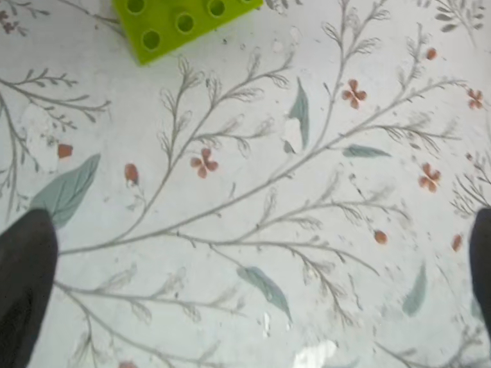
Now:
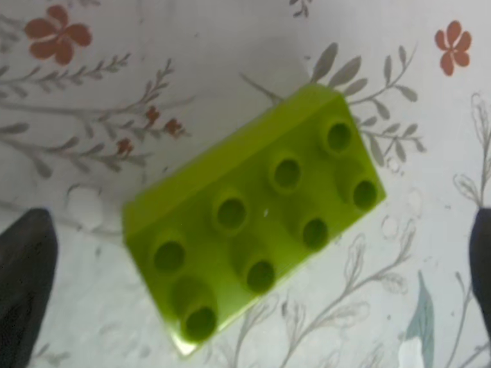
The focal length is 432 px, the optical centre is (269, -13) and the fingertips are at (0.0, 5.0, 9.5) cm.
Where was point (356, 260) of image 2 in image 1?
[254, 62]
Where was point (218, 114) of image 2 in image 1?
out of view
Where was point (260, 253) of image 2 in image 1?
[185, 12]
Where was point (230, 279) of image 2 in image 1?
[168, 24]
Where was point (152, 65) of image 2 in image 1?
out of view
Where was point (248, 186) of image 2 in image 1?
out of view
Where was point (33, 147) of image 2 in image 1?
out of view
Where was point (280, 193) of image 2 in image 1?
out of view
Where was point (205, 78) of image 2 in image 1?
out of view
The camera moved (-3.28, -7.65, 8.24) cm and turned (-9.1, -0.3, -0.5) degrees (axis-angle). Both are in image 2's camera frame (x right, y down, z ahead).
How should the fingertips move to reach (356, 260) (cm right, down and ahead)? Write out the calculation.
Match in image 1: (254, 62)
Lens distortion: small
Without the rotation = (254, 62) rotated by (9.1, 0.3, 0.5) degrees = (256, -7)
Disparity in y = -7 - 260 = -267 px
Pixels from centre = -7 - (-13) = 6 px
Depth = (focal length * move down - pixels from centre * move ahead) / disparity = (432 * (-7.65) - 6 * 8.24) / (-267) = (-3304.8 - 49.44) / (-267) = -3354.24 / (-267) = 12.6 cm
Right of the camera ~ 2.5 cm
Down from the camera ~ 7.5 cm
Offset = (right, down, depth) - fingertips = (2.5, 7.5, 12.6) - (0.0, 5.0, 9.5) = (2.5, 2.5, 3.1) cm
Is that point where the fingertips would close? no
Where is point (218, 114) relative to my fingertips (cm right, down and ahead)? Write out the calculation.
Match in image 1: out of view, so can't triangulate
Depth ~ 11.9 cm
Right of the camera ~ -1.4 cm
Down from the camera ~ 3.3 cm
Offset = (right, down, depth) - fingertips = (-1.4, 3.3, 11.9) - (0.0, 5.0, 9.5) = (-1.4, -1.7, 2.4) cm
Is that point where the fingertips would close? no
